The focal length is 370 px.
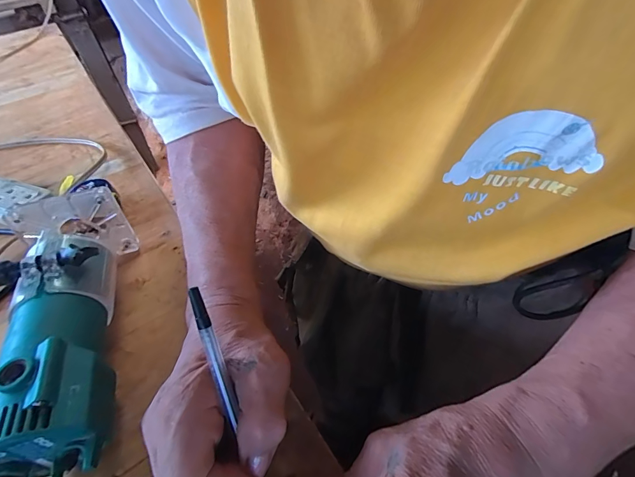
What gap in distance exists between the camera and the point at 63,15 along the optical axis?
139.2 centimetres

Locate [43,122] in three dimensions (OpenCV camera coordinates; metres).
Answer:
(-0.496, -0.213, 0.667)

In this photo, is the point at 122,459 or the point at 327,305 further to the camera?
the point at 327,305

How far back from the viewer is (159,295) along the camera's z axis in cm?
36.7

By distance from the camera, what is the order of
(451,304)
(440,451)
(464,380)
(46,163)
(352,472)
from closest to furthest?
(440,451)
(352,472)
(451,304)
(464,380)
(46,163)

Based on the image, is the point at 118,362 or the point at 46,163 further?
the point at 46,163

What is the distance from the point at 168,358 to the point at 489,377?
15.12 inches

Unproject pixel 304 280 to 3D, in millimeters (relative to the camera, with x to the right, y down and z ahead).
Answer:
(-19, 62, 563)

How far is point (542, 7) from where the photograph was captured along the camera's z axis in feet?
0.394

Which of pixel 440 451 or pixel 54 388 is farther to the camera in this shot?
pixel 54 388

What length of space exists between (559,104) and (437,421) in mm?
171

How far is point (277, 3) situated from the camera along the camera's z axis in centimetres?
13.9

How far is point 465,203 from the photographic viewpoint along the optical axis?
20.6 cm

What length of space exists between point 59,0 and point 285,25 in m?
1.752

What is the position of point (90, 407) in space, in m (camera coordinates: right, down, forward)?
(-0.144, 0.107, 0.244)

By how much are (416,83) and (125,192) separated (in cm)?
44.1

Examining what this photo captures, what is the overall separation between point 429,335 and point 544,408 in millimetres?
277

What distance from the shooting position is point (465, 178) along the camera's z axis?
0.191 m

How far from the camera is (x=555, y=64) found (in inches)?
5.27

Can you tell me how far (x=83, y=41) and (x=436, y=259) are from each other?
180.7cm

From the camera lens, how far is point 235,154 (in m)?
0.317

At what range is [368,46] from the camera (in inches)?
5.55

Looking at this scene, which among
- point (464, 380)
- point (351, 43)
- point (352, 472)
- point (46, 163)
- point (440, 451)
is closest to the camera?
point (351, 43)
